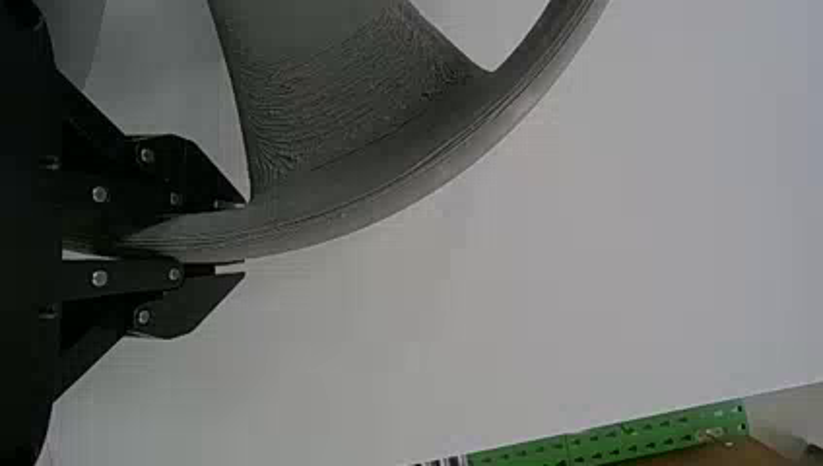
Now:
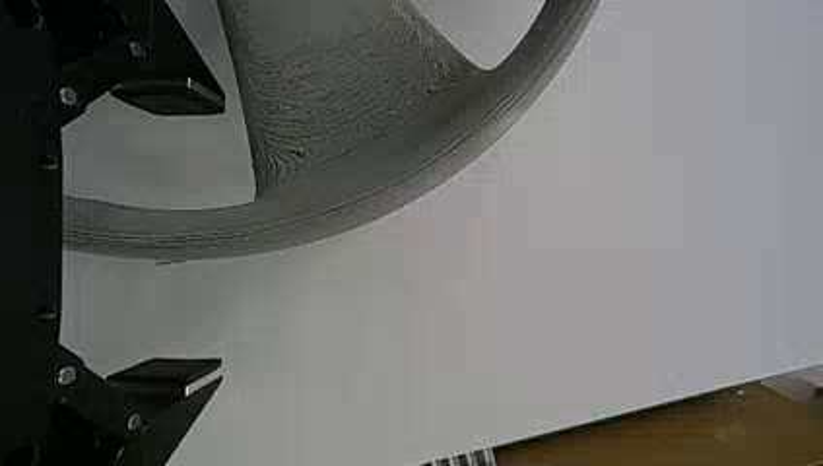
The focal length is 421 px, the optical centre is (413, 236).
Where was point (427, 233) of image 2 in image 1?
[401, 246]
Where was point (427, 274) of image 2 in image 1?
[399, 284]
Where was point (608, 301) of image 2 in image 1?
[568, 320]
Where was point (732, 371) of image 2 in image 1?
[686, 395]
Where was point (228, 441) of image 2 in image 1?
[197, 437]
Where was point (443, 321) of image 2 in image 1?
[411, 330]
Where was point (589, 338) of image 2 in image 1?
[549, 355]
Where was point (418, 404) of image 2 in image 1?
[383, 410]
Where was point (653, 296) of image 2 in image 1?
[611, 317]
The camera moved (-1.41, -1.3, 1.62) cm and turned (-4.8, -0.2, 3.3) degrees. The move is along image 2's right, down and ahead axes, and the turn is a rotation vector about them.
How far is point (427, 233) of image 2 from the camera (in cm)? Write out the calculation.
In image 1: (401, 246)
Lens distortion: small
Without the rotation = (401, 246) rotated by (4.8, 0.2, -3.3) degrees = (402, 211)
Parallax in x = 402 - 427 = -25 px
Pixels from centre = 402 - 413 = -11 px
Depth = (focal length * move right - pixels from centre * move ahead) / parallax = (421 * (-1.41) - (-11) * 1.62) / (-25) = (-593.61 - (-17.82)) / (-25) = -575.79 / (-25) = 23.0 cm
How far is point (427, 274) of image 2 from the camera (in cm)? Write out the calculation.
In image 1: (399, 284)
Lens distortion: small
Without the rotation = (399, 284) rotated by (4.8, 0.2, -3.3) degrees = (402, 249)
Parallax in x = 402 - 427 = -25 px
Pixels from centre = 402 - 413 = -11 px
Depth = (focal length * move right - pixels from centre * move ahead) / parallax = (421 * (-1.41) - (-11) * 1.62) / (-25) = (-593.61 - (-17.82)) / (-25) = -575.79 / (-25) = 23.0 cm
